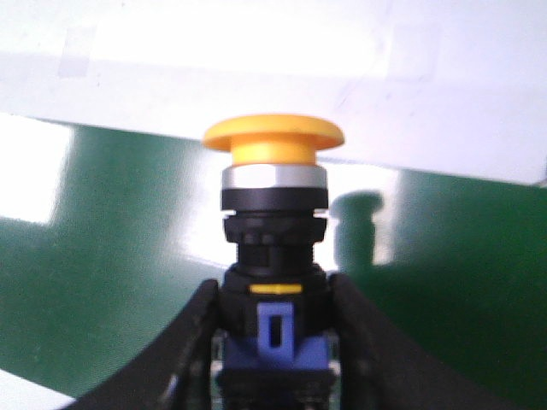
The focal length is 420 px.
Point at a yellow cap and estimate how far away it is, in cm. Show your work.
Location: (265, 138)
Opposite edges: (203, 140), (343, 138)
Apparent size = sqrt((343 - 203)^2 + (140 - 138)^2) = 140 px
True size: about 3.6 cm
Depth = focal length * true size / apparent size = 420 * 3.6 / 140 = 10.8 cm
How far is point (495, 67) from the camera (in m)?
0.262
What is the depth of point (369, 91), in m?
0.279
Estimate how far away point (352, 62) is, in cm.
29.0
